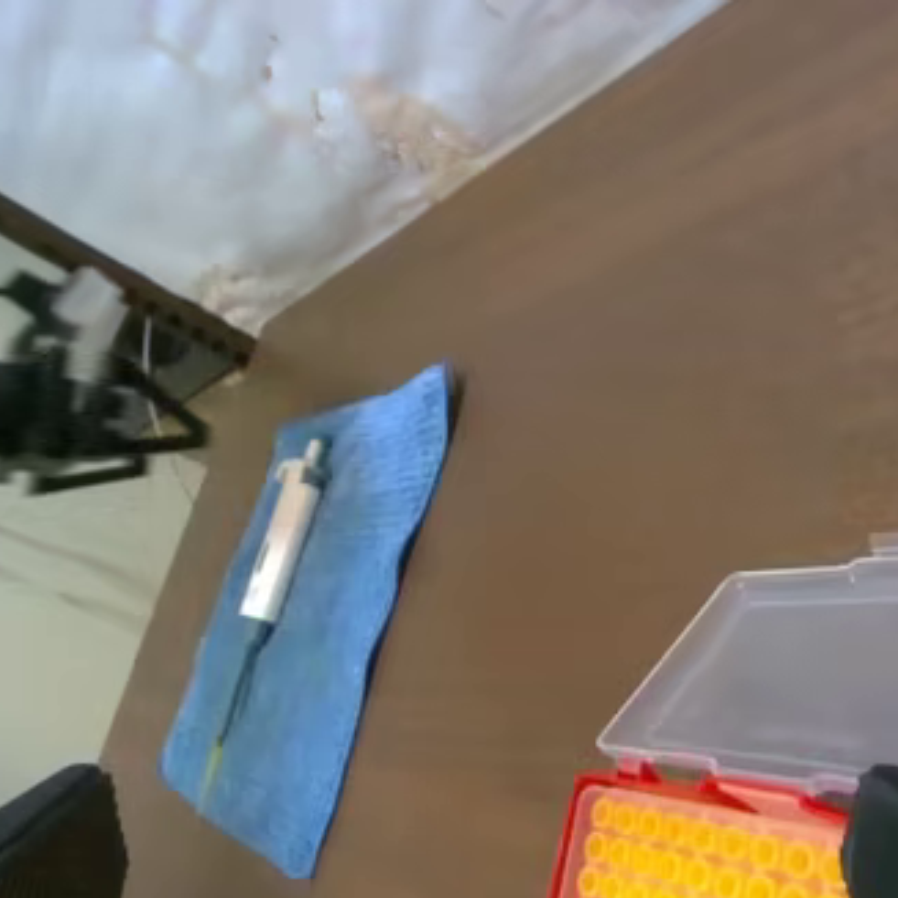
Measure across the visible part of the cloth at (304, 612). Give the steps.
True size ≈ 30.6 cm
Endpoints: (231, 833), (376, 398)
Size in the image = √((376 - 231)² + (833 - 398)²) = 459 px
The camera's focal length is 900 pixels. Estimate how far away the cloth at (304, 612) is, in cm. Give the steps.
Depth = focal length · true size / size in the image = 900 · 30.6 / 459 = 60.0 cm
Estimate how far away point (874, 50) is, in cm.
36.2
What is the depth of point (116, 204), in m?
0.874
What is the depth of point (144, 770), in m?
0.768
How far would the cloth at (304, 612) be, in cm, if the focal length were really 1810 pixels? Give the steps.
Depth = focal length · true size / size in the image = 1810 · 30.6 / 459 = 120.7 cm
